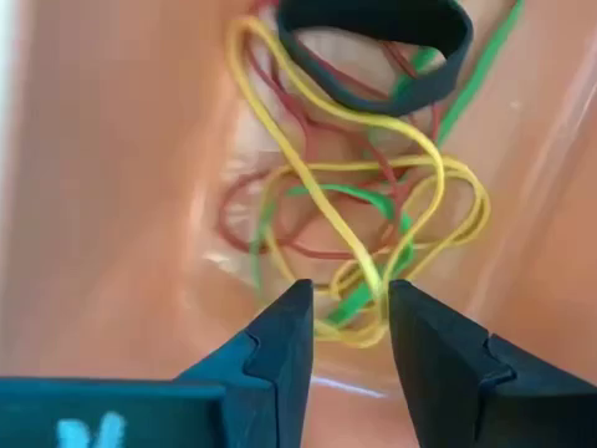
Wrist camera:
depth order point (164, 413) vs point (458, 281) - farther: point (458, 281)
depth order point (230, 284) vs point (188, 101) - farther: point (230, 284)
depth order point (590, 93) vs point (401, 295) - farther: point (590, 93)
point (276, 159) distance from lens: 5.4 in
